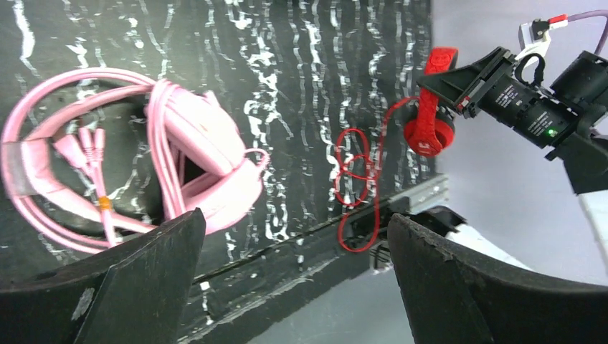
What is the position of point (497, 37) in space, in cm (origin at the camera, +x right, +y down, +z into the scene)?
(43.2, -29.7, 66.2)

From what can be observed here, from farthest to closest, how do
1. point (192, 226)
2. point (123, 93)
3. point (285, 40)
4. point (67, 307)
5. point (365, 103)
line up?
point (365, 103)
point (285, 40)
point (123, 93)
point (192, 226)
point (67, 307)

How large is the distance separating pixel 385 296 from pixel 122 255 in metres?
0.695

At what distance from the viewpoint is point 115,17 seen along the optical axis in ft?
1.028

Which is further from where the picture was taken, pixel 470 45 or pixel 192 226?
pixel 470 45

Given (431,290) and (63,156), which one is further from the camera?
(63,156)

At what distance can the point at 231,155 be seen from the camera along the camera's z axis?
0.981ft

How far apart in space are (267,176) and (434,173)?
520 mm

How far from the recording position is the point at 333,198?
1.808 ft

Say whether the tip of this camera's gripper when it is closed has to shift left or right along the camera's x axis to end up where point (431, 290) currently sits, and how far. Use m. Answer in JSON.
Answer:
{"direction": "right", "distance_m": 0.044}

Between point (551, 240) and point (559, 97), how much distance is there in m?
0.435

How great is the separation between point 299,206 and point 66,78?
1.109 ft

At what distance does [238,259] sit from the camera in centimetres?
43.4

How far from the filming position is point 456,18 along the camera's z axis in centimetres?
71.3

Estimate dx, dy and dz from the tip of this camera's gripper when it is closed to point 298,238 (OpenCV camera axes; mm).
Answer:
(3, 86, 358)

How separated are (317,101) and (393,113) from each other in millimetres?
218

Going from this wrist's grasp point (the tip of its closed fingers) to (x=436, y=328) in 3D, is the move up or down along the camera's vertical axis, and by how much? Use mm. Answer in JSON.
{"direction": "down", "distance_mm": 29}

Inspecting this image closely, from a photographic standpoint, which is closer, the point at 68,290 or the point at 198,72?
the point at 68,290

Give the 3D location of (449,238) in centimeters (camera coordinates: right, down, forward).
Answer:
(25.1, 10.5, 51.0)

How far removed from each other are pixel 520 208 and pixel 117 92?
81.5 cm

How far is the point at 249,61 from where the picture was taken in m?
0.419

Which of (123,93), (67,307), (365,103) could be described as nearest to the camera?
(67,307)

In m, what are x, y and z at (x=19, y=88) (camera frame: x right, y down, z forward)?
(-0.247, -0.077, 0.271)

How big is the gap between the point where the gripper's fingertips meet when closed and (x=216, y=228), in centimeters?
18.0

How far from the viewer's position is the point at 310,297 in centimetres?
53.3

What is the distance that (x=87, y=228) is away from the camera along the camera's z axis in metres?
0.313

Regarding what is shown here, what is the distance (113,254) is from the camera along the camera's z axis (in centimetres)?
9.0
